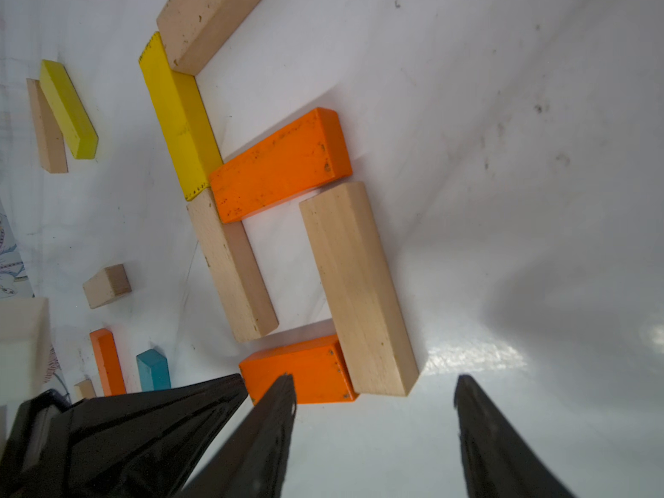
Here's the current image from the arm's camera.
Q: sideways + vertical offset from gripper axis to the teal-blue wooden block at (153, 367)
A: 8.1 in to the left; 5.3 in down
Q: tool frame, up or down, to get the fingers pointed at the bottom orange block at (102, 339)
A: down
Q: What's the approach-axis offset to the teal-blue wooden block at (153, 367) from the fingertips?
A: ~4.7 in
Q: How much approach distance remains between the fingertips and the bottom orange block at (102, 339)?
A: ~7.2 in
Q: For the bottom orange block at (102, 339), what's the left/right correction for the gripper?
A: 12.5 in to the left
